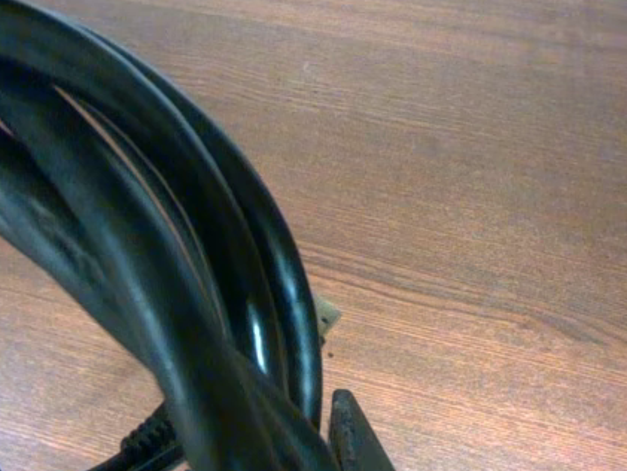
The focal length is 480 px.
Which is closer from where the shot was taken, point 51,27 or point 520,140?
point 51,27

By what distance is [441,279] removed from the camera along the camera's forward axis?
0.412m

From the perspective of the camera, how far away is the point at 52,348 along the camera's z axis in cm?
38.9

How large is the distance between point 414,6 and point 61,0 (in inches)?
15.56

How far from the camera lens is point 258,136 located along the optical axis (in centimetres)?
46.8

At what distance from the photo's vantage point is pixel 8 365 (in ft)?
1.259

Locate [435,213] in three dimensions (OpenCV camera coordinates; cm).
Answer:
(11.0, -1.9, 43.7)

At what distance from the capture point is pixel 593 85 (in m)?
0.493

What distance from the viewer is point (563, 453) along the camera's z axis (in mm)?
360

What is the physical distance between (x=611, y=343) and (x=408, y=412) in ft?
0.582

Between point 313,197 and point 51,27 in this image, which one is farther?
point 313,197

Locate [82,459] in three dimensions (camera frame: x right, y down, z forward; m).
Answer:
(-0.172, 0.167, 0.358)

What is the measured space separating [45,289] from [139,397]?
0.126m

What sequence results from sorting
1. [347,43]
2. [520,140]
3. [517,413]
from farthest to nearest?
[347,43]
[520,140]
[517,413]

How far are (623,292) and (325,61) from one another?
1.159ft

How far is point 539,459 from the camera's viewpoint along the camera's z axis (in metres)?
0.358

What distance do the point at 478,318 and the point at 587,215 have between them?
5.76 inches

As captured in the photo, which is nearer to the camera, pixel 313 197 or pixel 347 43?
pixel 313 197

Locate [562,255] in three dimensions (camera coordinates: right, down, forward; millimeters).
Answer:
(217, 18, 421)

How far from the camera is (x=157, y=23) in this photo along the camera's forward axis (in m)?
0.524

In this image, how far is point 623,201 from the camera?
442 mm

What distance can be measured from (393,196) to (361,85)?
5.07 inches

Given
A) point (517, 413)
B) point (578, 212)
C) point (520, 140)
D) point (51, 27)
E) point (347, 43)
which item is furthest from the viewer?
point (347, 43)
